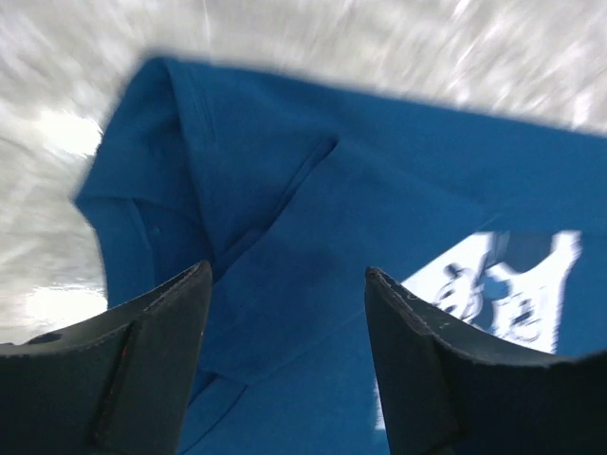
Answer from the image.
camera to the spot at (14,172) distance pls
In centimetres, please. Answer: around 17.3 cm
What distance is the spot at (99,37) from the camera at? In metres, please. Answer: around 0.178 m
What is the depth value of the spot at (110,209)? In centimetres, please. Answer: around 18.7 cm
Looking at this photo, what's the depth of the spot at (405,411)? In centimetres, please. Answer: around 9.0 cm
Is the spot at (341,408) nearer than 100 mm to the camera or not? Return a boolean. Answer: false
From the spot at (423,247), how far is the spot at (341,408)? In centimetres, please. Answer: around 12.0 cm
